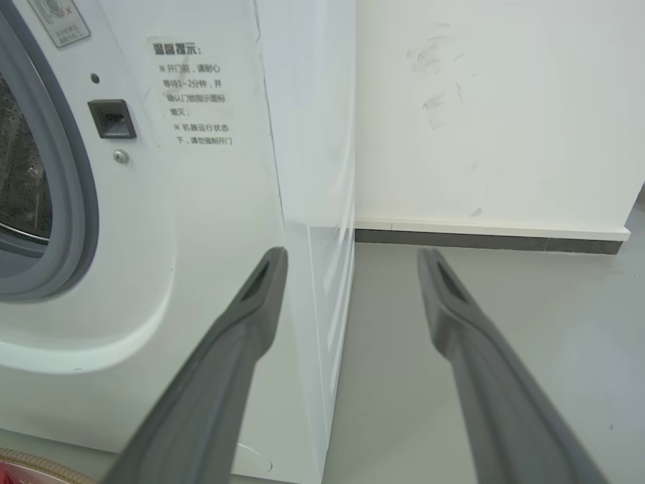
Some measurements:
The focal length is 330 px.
Input: From the camera's viewpoint, is the spot at [520, 406] closer in than the spot at [32, 202]?
1) No
2) Yes
Output: 2)
Input: How far is the spot at [54, 265] from me, looking through this camera?
1) 19.3 cm
2) 9.2 cm
3) 28.0 cm
4) 13.3 cm
Output: 3)
Input: How far do you reckon the spot at [5, 292] is from the spot at [32, 202]?
1) 14.5 cm
2) 46.2 cm
3) 21.4 cm
4) 31.4 cm
Output: 4)
